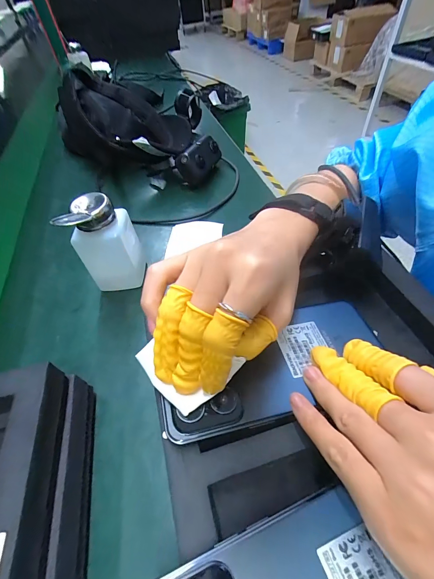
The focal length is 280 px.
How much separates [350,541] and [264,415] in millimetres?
66

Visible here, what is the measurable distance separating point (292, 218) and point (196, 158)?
0.275 m

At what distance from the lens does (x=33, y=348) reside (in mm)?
284

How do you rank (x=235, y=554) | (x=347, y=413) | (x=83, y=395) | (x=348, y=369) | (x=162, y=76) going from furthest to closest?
(x=162, y=76), (x=83, y=395), (x=348, y=369), (x=347, y=413), (x=235, y=554)

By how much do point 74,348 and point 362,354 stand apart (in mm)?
264

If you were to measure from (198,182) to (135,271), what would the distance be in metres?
0.216

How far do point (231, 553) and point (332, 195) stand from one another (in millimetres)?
273

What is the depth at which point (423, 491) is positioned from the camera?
10.1 centimetres

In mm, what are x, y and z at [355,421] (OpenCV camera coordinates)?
(70, 67, 140)

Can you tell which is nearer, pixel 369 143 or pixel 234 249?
pixel 234 249

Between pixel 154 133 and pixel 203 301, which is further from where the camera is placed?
pixel 154 133

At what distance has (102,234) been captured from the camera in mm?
266

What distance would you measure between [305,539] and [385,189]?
0.893 ft

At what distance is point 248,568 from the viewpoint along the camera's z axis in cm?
12.3

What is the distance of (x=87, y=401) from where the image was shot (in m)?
0.231

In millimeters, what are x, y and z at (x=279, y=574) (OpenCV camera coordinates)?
(28, 127, 123)

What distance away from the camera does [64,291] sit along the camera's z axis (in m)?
0.330

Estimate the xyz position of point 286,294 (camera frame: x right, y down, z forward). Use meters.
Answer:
(0.043, 0.003, 0.171)

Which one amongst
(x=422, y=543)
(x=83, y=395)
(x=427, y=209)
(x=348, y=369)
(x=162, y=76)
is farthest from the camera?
(x=162, y=76)

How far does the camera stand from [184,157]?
42.3 cm

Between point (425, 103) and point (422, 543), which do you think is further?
point (425, 103)

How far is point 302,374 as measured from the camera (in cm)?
18.6

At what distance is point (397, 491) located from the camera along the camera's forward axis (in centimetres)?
10.7
